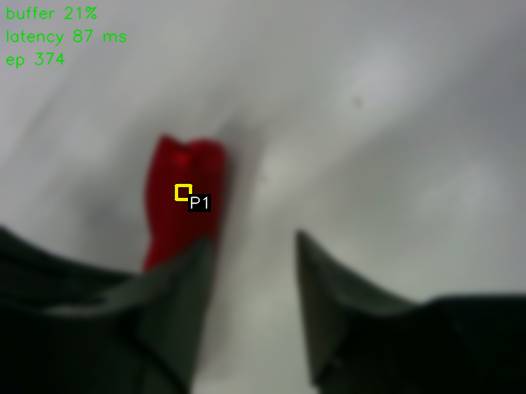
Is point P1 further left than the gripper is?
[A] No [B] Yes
B
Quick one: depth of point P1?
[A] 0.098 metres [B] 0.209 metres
B
